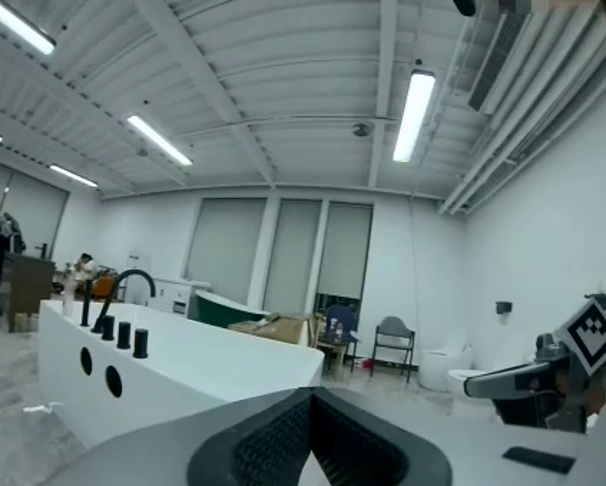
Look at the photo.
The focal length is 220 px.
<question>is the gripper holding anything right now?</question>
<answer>Nothing that I can see</answer>
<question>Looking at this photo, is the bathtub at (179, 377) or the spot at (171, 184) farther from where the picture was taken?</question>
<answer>Looks like the spot at (171, 184).</answer>
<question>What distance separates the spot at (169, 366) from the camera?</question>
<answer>It's about 52 cm away.</answer>
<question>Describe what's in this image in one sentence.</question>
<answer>A wide-angle view from above a gripper shows a white bathtub with black fixtures in a large white room, with chairs, toilets, covered windows and strip lights on the ceiling.</answer>
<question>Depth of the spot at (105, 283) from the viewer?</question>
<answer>Around 371 cm.</answer>
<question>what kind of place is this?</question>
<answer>It's a large indoor room with bathroom fixtures on display or in a test area, under an exposed white ceiling.</answer>
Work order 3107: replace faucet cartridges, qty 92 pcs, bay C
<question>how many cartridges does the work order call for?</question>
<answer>92 pcs</answer>
